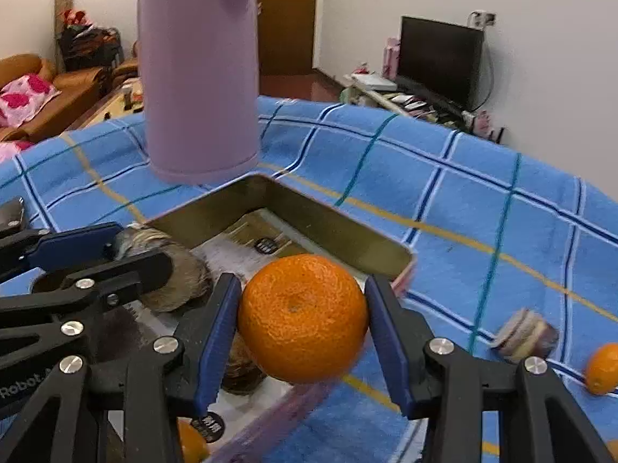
The physical width of the large orange @ (304, 313) comes out to 4.3 cm.
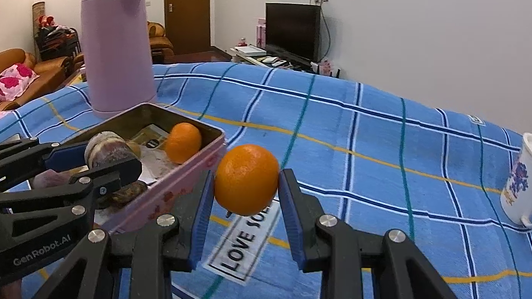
The physical width of the orange @ (246, 173) comes out to 3.3 cm.
